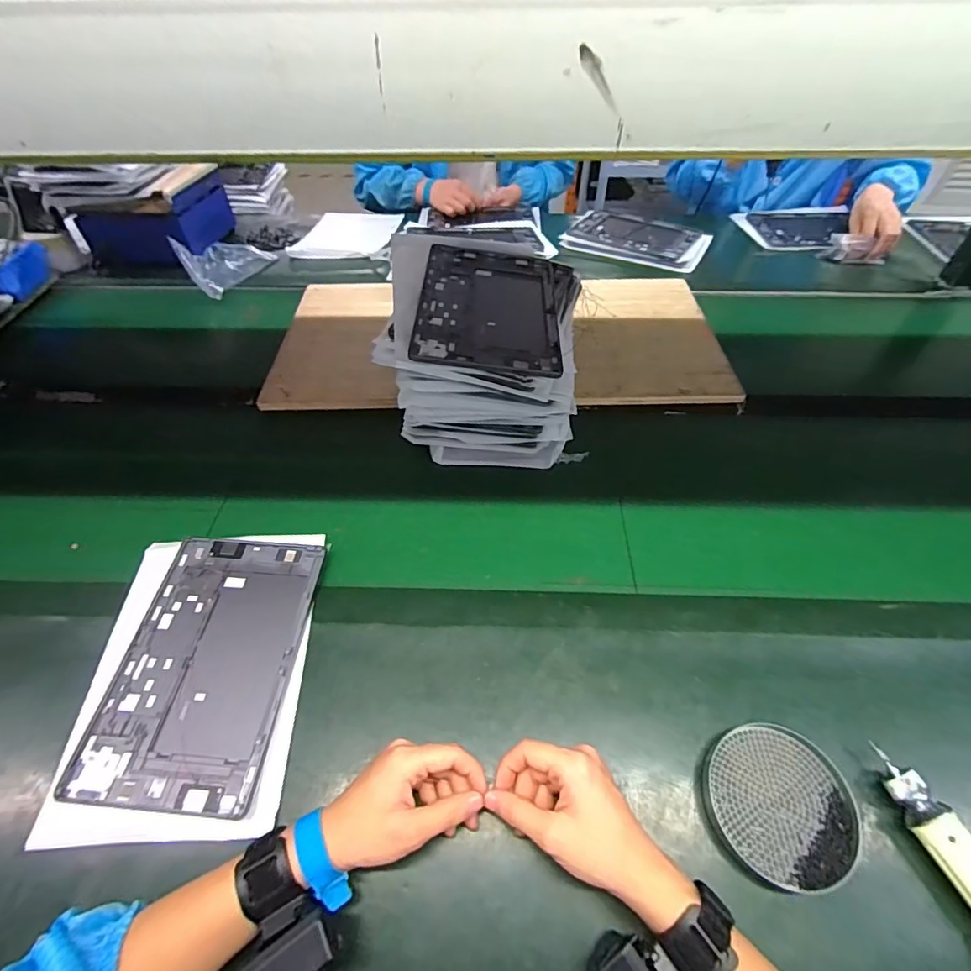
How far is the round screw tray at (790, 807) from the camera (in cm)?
40.3
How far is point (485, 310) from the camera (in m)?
0.598
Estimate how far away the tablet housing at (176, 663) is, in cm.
48.0
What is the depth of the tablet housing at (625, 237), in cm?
107.7
